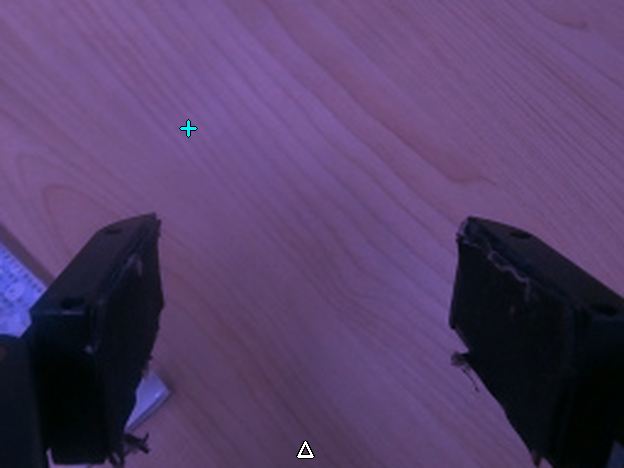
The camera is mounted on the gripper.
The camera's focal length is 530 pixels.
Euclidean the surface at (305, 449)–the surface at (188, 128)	12.0 cm
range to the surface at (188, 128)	19.3 cm
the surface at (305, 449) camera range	17.5 cm
